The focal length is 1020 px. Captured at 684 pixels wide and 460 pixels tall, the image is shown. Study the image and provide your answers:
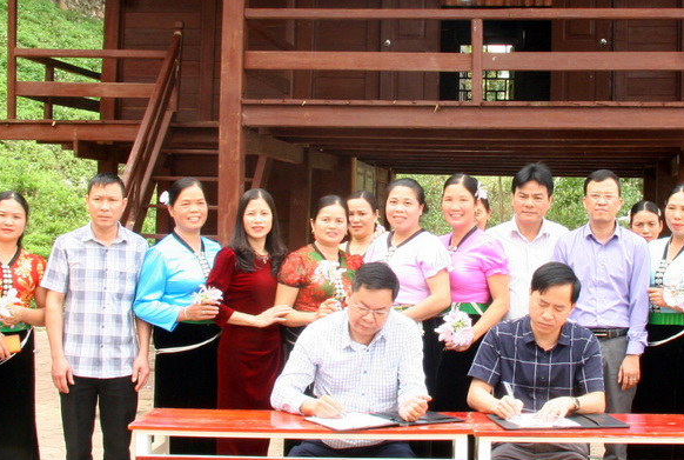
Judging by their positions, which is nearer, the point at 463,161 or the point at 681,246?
the point at 681,246

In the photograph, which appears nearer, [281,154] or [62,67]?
[281,154]

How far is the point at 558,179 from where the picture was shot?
22.1 metres

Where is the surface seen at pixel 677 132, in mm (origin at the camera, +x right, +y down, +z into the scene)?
(2625, -759, 7757)

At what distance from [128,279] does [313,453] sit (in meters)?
1.31

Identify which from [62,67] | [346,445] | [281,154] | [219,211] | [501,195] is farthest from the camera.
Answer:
[501,195]

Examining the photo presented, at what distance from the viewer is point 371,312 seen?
3945 millimetres

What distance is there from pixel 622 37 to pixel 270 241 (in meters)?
5.91

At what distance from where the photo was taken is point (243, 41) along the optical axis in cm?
800

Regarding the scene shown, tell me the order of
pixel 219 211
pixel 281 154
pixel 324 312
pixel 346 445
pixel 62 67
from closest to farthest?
pixel 346 445
pixel 324 312
pixel 219 211
pixel 281 154
pixel 62 67

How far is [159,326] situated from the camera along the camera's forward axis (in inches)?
193

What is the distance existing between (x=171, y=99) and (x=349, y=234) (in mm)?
4792

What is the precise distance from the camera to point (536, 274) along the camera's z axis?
3963mm

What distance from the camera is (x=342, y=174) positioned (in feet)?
41.3

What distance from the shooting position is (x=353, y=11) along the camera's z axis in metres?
8.03

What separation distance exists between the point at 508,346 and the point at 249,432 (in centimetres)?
108

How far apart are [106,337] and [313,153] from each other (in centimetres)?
649

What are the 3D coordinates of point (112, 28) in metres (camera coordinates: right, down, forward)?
(-2.35, -2.08, 10.74)

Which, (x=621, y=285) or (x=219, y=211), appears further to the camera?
(x=219, y=211)

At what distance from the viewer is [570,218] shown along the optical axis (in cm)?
2286

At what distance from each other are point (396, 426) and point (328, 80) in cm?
698

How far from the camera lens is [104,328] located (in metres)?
4.79

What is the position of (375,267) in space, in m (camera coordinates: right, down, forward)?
(0.13, 0.14, 3.97)
